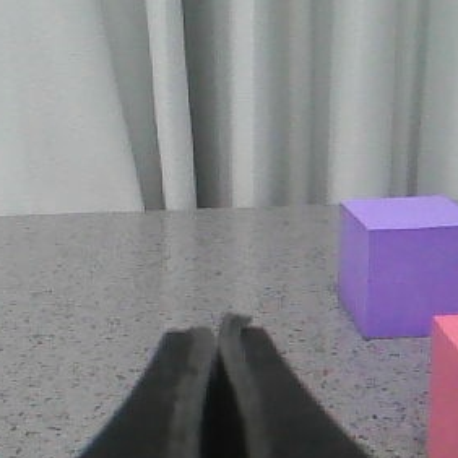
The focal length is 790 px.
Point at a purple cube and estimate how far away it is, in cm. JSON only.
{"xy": [411, 257], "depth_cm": 40.4}
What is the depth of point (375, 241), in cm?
40.0
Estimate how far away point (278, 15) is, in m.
0.661
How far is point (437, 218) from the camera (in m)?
0.414
